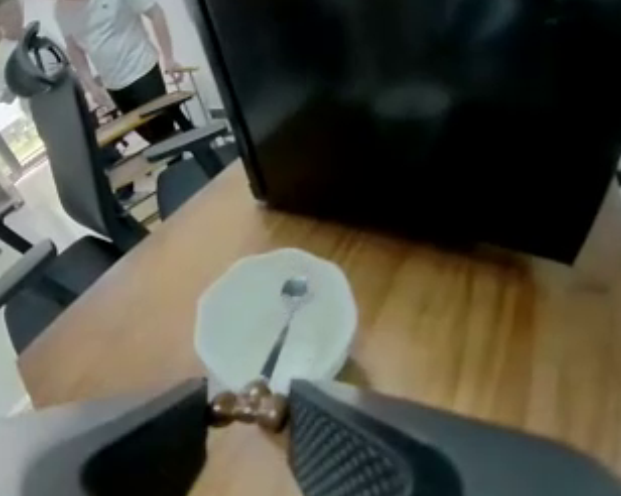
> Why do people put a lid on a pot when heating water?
A lid keeps heat in, so the water boils sooner.
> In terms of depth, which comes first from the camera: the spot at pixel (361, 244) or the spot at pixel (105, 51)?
The spot at pixel (361, 244)
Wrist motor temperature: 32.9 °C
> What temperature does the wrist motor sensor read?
The wrist motor temperature is 32.9 °C.
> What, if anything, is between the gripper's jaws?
The gripper has a small, lumpy, shiny brown object between its jaws.
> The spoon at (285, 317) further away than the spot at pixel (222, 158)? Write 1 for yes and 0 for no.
0
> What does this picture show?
It shows a gripper's view of a wooden table with a spoon in a pale dish, a big black object behind it, and office chairs and people in the background.
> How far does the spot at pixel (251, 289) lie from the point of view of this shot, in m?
0.224 metres
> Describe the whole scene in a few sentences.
A gripper reaches over a wooden table towards a pale dish with a metal spoon in it, with a small brown object at its jaws. A large black panel-like object stands on the table behind the dish. In the background there are black office chairs and a person in a white shirt and dark trousers.
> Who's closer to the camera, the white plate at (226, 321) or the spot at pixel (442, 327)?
The white plate at (226, 321)
